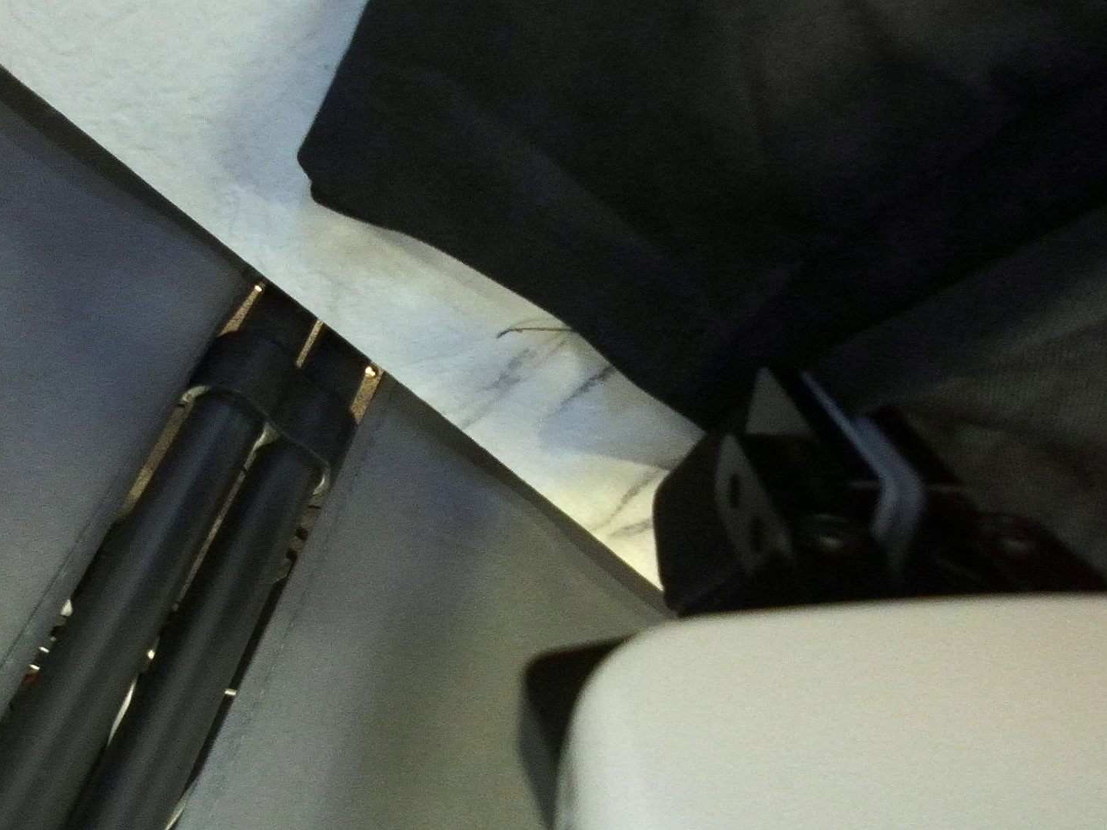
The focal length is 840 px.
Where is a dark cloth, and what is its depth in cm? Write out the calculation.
Location: (731, 171)
Opposite edges: (349, 214), (1086, 214)
Size in the image = 1086 - 349 = 737 px
Real size ≈ 13.2 cm
Distance from the camera = focal length · real size / size in the image = 840 · 13.2 / 737 = 15.0 cm
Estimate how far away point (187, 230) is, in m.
0.221
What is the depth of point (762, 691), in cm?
7.4
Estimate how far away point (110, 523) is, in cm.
19.5
